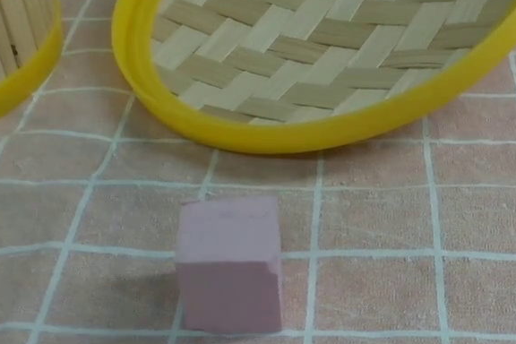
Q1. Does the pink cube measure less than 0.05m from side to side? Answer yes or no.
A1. Yes

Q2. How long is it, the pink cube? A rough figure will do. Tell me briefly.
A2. 0.05m end to end.

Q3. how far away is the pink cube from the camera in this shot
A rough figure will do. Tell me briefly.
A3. Approximately 0.29m.

